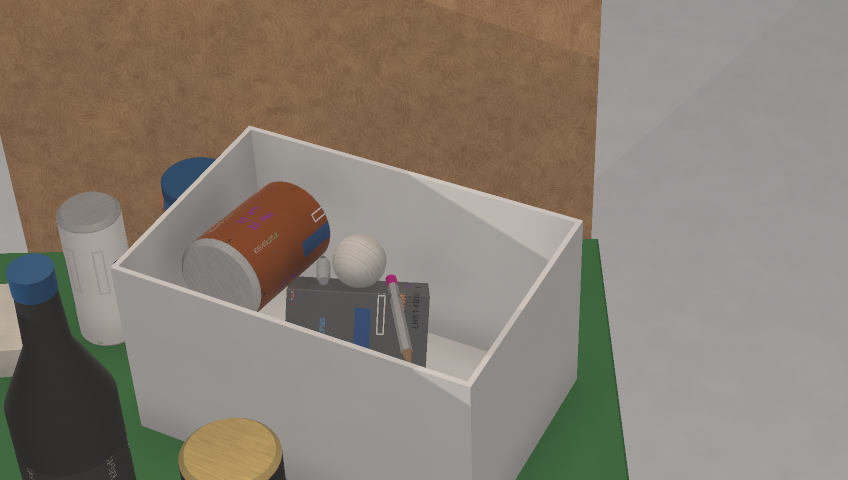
Which sits closer to the camera, the point at (440, 110) or the can seen at (258, 247), in this frame?
=> the can seen at (258, 247)
Please estimate how far the point at (225, 412) lies from the point at (828, 451). Roughly is fine.
=> around 1.4 metres
From the point at (411, 200), how far is the plug seen at (323, 270)? Roughly is fine.
=> around 0.1 metres
Check whether the distance from the camera to the pencil seen at (399, 318) is below 0.6 metres. Return a boolean.
=> false
Say the depth of the plug seen at (323, 270). Roughly is fine.
=> around 1.3 metres
